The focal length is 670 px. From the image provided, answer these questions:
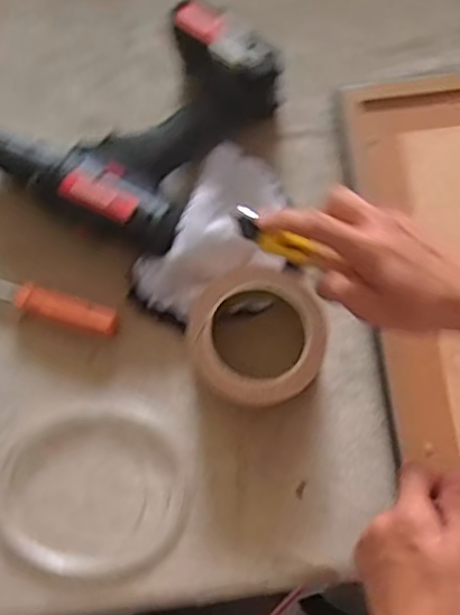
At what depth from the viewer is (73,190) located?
558 mm

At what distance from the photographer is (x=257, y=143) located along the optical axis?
60.0 cm

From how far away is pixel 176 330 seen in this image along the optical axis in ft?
1.849

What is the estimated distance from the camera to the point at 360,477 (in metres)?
0.537

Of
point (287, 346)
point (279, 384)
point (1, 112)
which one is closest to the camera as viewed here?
point (279, 384)

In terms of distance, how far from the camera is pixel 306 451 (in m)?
0.547

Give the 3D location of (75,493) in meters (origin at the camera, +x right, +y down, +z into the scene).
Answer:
(-0.126, 0.152, 0.543)

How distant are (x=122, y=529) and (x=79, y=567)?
0.044m

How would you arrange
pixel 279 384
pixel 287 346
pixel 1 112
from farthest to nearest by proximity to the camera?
pixel 1 112 > pixel 287 346 > pixel 279 384

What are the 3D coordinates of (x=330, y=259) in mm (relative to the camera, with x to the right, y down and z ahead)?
(68, -32, 447)

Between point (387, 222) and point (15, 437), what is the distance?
34.7 centimetres

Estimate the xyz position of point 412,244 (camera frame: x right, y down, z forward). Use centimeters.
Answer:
(11.8, -4.1, 42.8)

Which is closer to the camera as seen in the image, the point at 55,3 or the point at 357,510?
the point at 357,510

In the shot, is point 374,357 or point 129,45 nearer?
point 374,357

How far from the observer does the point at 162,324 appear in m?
0.567

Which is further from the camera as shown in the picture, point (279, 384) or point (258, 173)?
point (258, 173)

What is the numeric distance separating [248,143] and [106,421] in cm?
27.2

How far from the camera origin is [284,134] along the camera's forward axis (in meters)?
0.614

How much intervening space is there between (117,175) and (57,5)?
0.730 feet

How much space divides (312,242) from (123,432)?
231 mm

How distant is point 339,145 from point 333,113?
0.029 metres

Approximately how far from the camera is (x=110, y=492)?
1.779 feet

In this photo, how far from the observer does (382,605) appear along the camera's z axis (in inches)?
15.44
